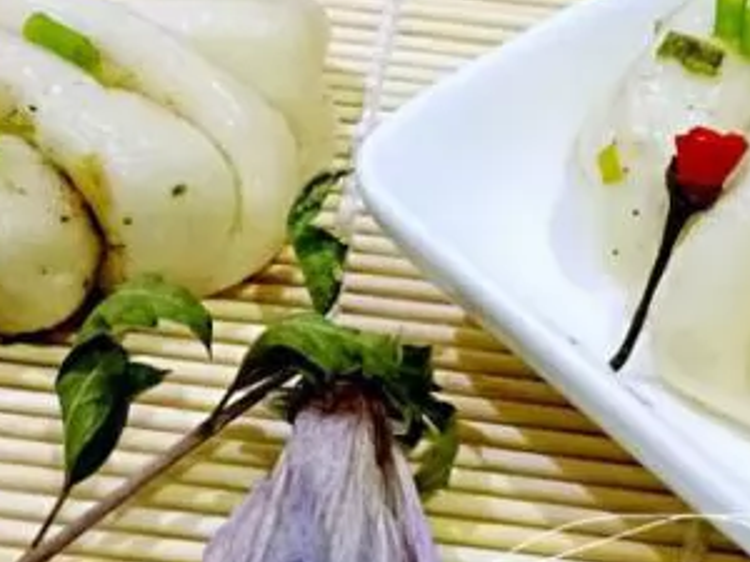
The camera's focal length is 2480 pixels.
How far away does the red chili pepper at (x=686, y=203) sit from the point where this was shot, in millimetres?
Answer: It's roughly 375 millimetres from the lens.
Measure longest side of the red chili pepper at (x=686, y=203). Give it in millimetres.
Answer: Around 40 millimetres long.
